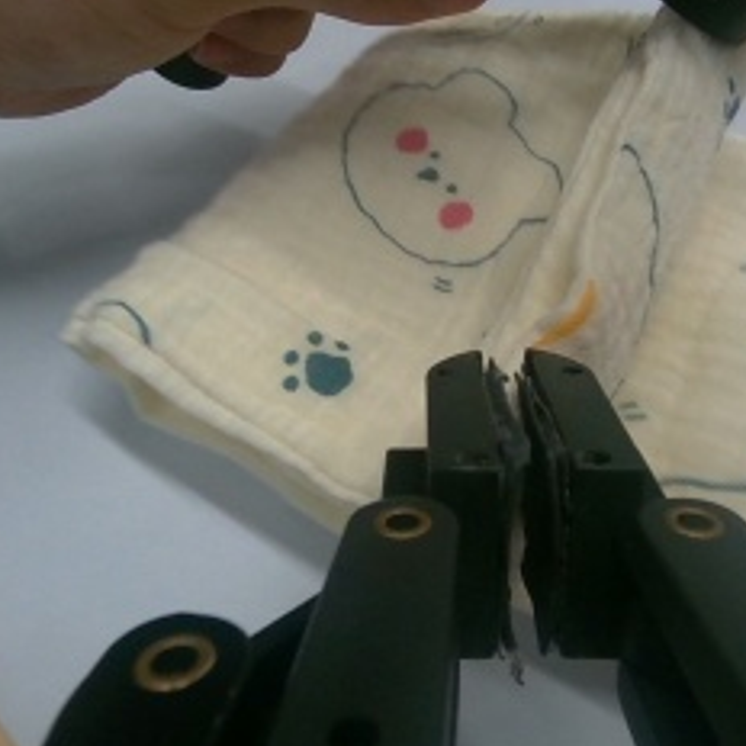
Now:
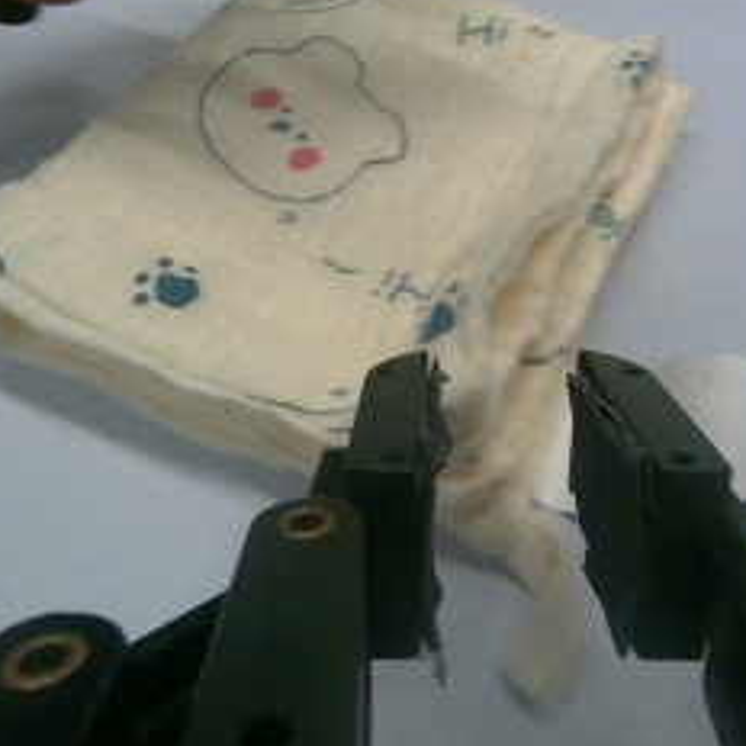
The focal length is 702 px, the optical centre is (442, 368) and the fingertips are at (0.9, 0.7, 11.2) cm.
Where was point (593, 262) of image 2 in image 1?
out of view
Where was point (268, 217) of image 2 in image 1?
[421, 283]
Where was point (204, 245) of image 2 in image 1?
[355, 317]
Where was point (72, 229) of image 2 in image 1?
[219, 296]
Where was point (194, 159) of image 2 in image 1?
[341, 213]
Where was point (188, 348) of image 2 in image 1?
[340, 447]
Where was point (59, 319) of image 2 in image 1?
[205, 401]
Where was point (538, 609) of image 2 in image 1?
out of view
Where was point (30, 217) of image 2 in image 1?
[177, 280]
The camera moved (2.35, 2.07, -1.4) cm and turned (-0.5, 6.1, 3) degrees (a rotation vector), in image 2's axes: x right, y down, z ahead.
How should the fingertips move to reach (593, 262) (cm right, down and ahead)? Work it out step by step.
Same point in image 1: out of view, so can't triangulate
Depth by eye ≈ 16.4 cm
Right of the camera = (x - centre x) · depth / focal length = (593 - 442) · 16.4 / 702 = 3.5 cm
Down from the camera = (y - centre y) · depth / focal length = (262 - 368) · 16.4 / 702 = -2.5 cm
From the fingertips = (right, down, depth) - fingertips = (3.5, -2.5, 16.4) - (0.9, 0.7, 11.2) = (2.6, -3.2, 5.2) cm
Between the fingers? no
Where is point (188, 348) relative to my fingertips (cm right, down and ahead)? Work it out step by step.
Same point in image 1: (340, 447)
Lens distortion: small
Corrected for the turn = (340, 447) rotated by (0.5, -6.1, -3) degrees = (267, 450)
Disparity in y = 450 - 348 = 102 px
Pixels from centre = 450 - 368 = 82 px
Depth = (focal length · move down - pixels from centre · move ahead) / disparity = (702 · 2.07 - 82 · (-1.4)) / 102 = (1453.14 - (-114.8)) / 102 = 1567.94 / 102 = 15.4 cm
Right of the camera = (x - centre x) · depth / focal length = (188 - 442) · 15.4 / 702 = -5.6 cm
Down from the camera = (y - centre y) · depth / focal length = (348 - 368) · 15.4 / 702 = -0.4 cm
From the fingertips = (right, down, depth) - fingertips = (-5.6, -0.4, 15.4) - (0.9, 0.7, 11.2) = (-6.5, -1.1, 4.2) cm
Between the fingers? no
